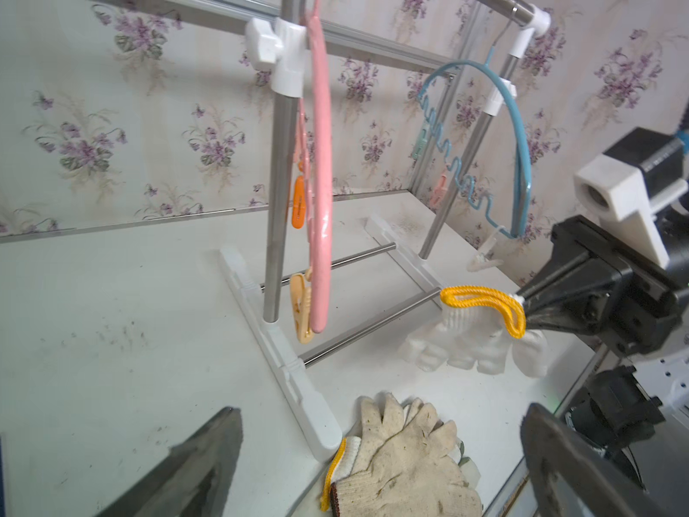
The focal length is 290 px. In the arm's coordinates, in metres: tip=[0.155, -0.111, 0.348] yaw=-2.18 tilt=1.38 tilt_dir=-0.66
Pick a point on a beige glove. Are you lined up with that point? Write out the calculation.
Beige glove: at (412, 481)
Where the gripper would land if lowered vertically: below the image
Offset right in the image ~ 0.135 m
Offset up in the image ~ 0.081 m
Image right, in the arm's axes = (cos(yaw), sin(yaw)) = (cos(-2.18), sin(-2.18)) = (-0.572, -0.820)
Image up, in the arm's axes = (-sin(yaw), cos(yaw)) = (0.820, -0.572)
Move = offset right * image right + offset up * image up = 0.135 * (-0.572, -0.820) + 0.081 * (0.820, -0.572) = (-0.011, -0.157) m
New position = tip + move = (0.155, -0.111) + (-0.011, -0.157) = (0.144, -0.268) m
Length of the move = sqrt((-0.011)**2 + (-0.157)**2) = 0.157 m
Lined up (within 0.02 m)? 0.157 >= 0.02, so no
